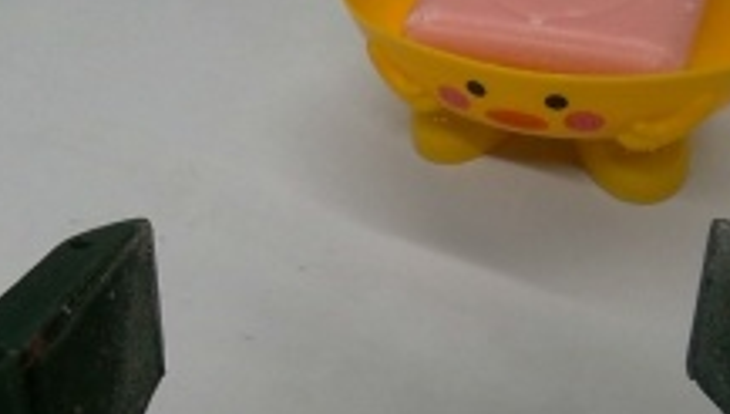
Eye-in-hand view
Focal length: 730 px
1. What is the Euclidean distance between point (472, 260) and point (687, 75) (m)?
0.079
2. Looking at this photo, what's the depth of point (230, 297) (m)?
0.227
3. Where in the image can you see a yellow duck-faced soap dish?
(580, 25)
